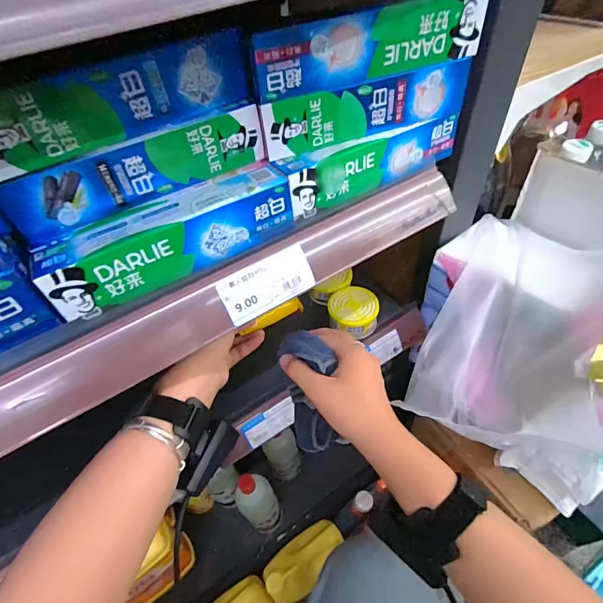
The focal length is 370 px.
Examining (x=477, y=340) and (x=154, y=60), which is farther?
(x=477, y=340)

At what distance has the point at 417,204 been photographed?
0.362 m

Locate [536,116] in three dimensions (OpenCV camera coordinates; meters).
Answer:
(0.334, -0.262, 0.527)

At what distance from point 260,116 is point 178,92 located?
60mm

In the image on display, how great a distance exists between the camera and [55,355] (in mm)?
265

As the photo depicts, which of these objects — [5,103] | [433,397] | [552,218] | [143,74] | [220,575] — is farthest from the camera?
[220,575]

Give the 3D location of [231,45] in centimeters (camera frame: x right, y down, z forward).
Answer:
(-4.9, -18.0, 26.1)

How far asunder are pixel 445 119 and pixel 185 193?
9.66 inches

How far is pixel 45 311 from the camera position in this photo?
254 mm

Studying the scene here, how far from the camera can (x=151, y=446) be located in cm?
28.8

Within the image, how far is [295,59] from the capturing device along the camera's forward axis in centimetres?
26.4

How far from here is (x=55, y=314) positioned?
0.258 metres

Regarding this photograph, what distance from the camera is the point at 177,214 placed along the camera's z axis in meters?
0.271

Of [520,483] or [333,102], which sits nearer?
[333,102]

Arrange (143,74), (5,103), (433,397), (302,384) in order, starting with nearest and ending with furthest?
(5,103) < (143,74) < (302,384) < (433,397)

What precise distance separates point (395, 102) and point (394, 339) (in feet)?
1.015

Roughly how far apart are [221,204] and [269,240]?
5.2 cm

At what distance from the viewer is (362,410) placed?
0.991 ft

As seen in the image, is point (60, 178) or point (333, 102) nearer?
point (60, 178)

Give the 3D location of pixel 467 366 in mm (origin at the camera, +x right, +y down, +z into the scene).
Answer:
(169, 66, 377)

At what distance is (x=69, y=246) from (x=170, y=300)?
0.077 m

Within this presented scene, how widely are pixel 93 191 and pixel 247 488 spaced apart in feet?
1.664

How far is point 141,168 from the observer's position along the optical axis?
267 millimetres
